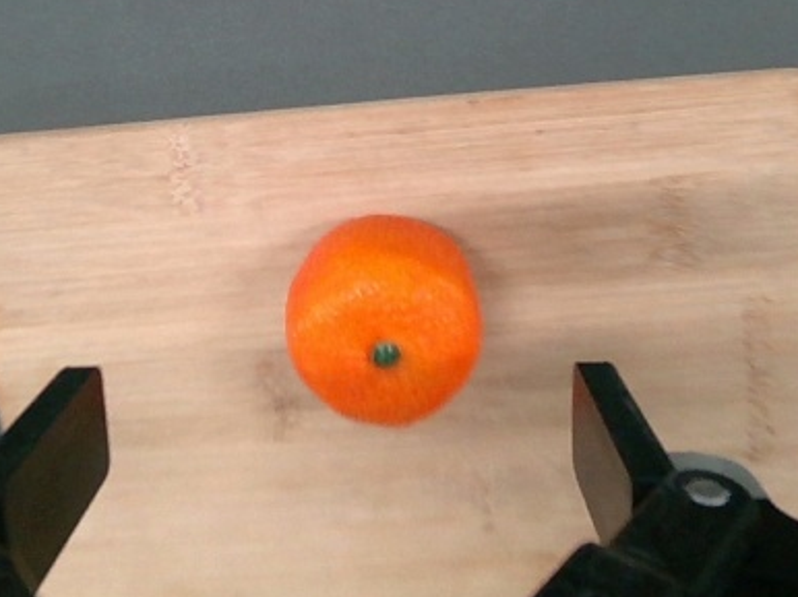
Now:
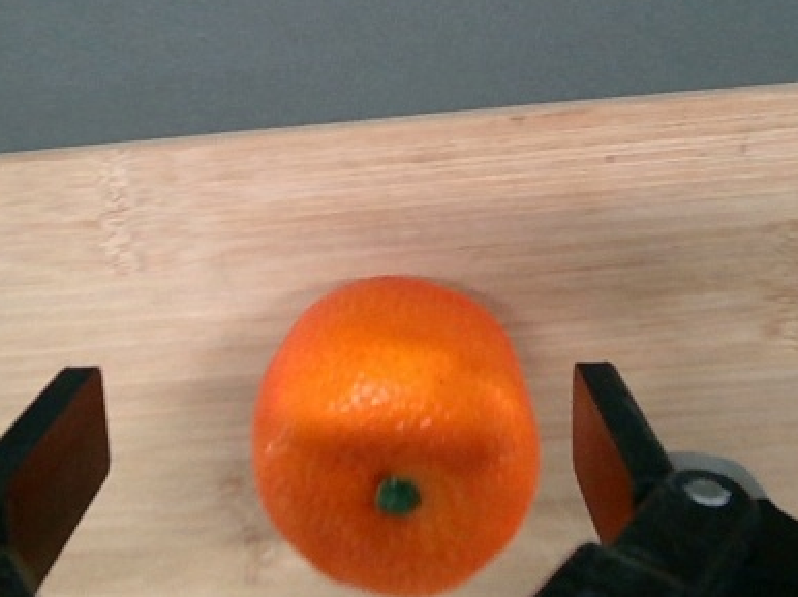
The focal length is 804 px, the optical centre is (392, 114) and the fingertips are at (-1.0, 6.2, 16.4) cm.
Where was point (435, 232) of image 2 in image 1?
[413, 184]
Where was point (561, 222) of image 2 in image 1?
[504, 177]
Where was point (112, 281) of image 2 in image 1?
[178, 220]
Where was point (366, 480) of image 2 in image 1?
[365, 346]
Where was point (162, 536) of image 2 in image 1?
[213, 405]
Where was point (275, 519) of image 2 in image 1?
[303, 378]
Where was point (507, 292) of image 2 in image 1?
[465, 227]
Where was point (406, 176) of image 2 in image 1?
[392, 143]
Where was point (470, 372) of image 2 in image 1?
[434, 275]
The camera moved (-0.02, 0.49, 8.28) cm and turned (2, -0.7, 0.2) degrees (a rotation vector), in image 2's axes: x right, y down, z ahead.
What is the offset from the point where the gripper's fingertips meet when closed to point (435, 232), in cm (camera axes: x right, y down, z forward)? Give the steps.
In image 1: (413, 184)
Lens distortion: small
With the camera's turn undone = (413, 184) rotated by (-2, 0.7, -0.2) degrees = (423, 212)
Parallax in y = 212 - 232 = -20 px
Pixels from centre = 212 - 114 = 98 px
Depth = (focal length * move down - pixels from centre * move ahead) / parallax = (804 * 0.49 - 98 * 8.28) / (-20) = (393.96 - 811.44) / (-20) = -417.48 / (-20) = 20.9 cm
Right of the camera = (x - centre x) * depth / focal length = (435 - 392) * 20.9 / 804 = 1.1 cm
Down from the camera = (y - centre y) * depth / focal length = (232 - 114) * 20.9 / 804 = 3.1 cm
From the fingertips = (right, down, depth) - fingertips = (1.1, 3.1, 20.9) - (-1.0, 6.2, 16.4) = (2.1, -3.1, 4.5) cm
Between the fingers? no
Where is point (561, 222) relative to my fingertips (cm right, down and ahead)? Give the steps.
In image 1: (504, 177)
Lens distortion: small
With the camera's turn undone = (504, 177) rotated by (-2, 0.7, -0.2) degrees = (515, 205)
Parallax in x = 515 - 561 = -46 px
Pixels from centre = 515 - 392 = 123 px
Depth = (focal length * move right - pixels from centre * move ahead) / parallax = (804 * (-0.02) - 123 * 8.28) / (-46) = (-16.08 - 1018.44) / (-46) = -1034.52 / (-46) = 22.5 cm
Right of the camera = (x - centre x) * depth / focal length = (561 - 392) * 22.5 / 804 = 4.7 cm
Down from the camera = (y - centre y) * depth / focal length = (222 - 114) * 22.5 / 804 = 3.0 cm
From the fingertips = (right, down, depth) - fingertips = (4.7, 3.0, 22.5) - (-1.0, 6.2, 16.4) = (5.7, -3.2, 6.1) cm
Between the fingers? no
